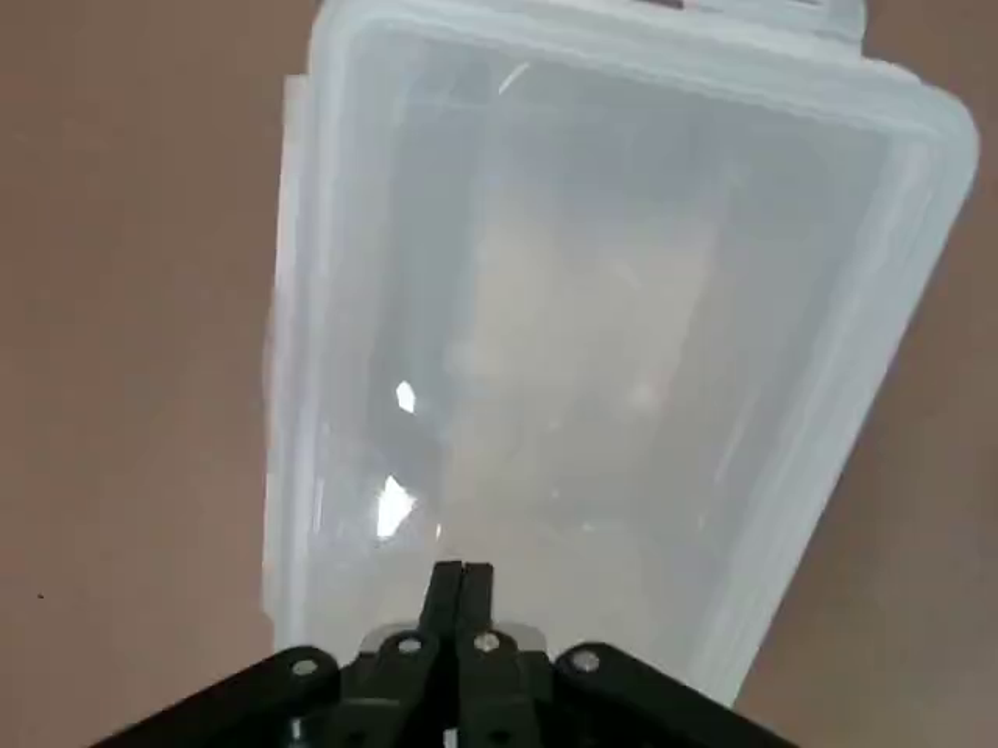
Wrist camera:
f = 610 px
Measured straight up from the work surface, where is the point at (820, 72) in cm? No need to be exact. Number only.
11
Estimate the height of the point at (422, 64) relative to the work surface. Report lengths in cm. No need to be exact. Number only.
2
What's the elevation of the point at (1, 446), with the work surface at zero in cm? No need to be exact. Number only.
0
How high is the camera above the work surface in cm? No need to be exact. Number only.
27
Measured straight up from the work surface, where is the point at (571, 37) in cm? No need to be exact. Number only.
8
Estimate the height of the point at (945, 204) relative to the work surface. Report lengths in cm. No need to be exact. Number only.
3
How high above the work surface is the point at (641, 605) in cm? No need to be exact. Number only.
0
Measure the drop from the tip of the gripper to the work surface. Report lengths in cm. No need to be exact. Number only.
14
